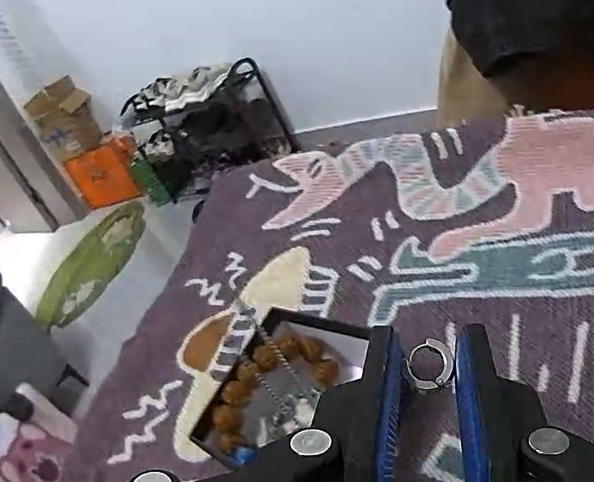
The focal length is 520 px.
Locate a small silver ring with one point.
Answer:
(431, 366)

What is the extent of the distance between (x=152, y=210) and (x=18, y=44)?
3.857ft

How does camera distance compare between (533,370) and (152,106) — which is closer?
(533,370)

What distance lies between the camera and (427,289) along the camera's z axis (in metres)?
0.399

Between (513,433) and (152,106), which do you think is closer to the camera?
(513,433)

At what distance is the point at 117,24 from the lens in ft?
6.725

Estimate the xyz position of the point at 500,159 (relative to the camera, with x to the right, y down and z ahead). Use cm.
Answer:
(18.6, -7.5, 45.1)

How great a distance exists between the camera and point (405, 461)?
305mm

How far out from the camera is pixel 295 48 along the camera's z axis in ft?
6.135

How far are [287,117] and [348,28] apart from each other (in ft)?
1.632

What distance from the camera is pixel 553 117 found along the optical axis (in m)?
0.420

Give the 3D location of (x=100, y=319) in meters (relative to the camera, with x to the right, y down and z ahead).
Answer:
(-0.800, 0.312, 1.977)

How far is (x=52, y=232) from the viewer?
9.413 feet

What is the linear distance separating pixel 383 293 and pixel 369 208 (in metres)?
0.117

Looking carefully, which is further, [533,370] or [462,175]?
[462,175]

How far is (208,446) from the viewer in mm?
311

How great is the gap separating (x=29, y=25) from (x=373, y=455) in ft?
9.053

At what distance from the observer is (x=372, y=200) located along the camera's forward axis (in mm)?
514
